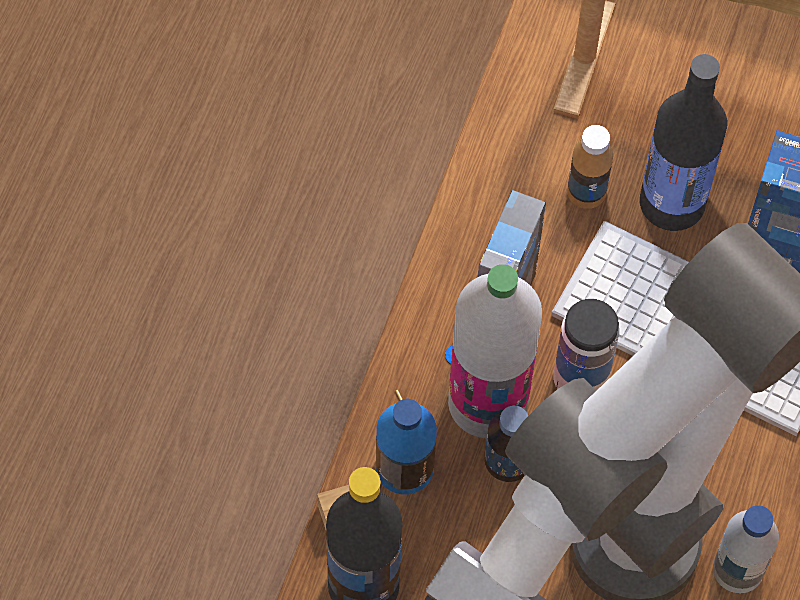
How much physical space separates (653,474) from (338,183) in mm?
1454

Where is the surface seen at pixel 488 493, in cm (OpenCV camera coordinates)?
(9.6, 20.9, 275.5)

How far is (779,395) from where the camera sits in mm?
2792

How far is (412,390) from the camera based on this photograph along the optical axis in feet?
9.204

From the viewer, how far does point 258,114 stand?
12.594ft

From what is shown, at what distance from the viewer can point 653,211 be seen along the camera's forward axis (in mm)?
2874

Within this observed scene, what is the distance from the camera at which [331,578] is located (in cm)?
263.5

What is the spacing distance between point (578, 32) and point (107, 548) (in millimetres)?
1084

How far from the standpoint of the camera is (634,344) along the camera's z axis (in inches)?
110.94

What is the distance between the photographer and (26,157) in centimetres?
380.1

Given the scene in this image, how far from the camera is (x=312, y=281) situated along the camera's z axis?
372.1 centimetres

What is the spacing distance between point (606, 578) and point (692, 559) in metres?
0.094

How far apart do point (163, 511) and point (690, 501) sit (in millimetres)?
1193

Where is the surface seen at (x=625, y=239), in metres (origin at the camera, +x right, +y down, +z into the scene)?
(0.254, -0.068, 2.870)

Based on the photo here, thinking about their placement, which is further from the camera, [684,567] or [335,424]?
[335,424]

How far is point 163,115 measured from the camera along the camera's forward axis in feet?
12.583

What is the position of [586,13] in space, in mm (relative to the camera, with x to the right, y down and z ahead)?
(210, -323, 2877)

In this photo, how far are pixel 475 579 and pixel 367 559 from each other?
11.6 centimetres

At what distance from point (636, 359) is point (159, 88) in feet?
5.405
